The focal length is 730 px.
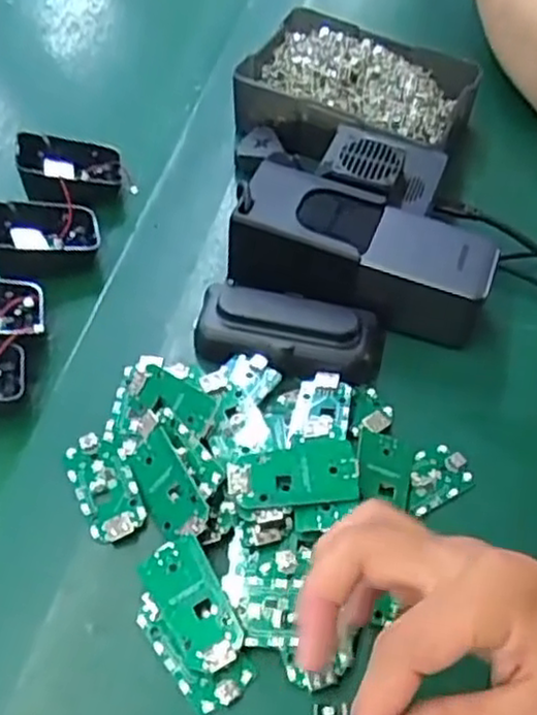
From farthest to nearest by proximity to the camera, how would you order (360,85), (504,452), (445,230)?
(360,85) → (445,230) → (504,452)

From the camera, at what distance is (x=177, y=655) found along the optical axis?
329mm

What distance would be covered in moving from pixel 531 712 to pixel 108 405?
0.277 meters

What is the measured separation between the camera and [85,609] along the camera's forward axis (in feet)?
1.133

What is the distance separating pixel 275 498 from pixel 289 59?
14.61 inches

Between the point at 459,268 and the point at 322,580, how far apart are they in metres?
0.235

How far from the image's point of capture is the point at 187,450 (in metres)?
0.379

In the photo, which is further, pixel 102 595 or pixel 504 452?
pixel 504 452

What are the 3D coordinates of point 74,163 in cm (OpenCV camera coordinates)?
(-13.5, -13.4, 54.3)

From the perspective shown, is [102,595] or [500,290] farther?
[500,290]

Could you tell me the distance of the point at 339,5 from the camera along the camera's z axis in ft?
2.482

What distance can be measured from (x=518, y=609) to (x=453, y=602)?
0.021m

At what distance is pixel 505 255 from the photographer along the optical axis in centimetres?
49.4

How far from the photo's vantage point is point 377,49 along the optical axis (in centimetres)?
57.9

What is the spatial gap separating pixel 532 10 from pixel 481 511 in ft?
1.331

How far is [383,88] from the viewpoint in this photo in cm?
56.0

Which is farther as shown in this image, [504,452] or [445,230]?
[445,230]

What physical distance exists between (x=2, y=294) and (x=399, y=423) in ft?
0.820

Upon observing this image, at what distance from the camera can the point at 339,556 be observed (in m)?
0.256

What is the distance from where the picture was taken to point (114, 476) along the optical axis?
0.387 metres

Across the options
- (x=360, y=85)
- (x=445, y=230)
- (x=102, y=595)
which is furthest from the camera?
(x=360, y=85)

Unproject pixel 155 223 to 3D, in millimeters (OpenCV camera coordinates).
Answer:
(-76, -89, 516)

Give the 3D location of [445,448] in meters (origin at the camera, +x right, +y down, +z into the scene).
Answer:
(0.101, 0.052, 0.403)
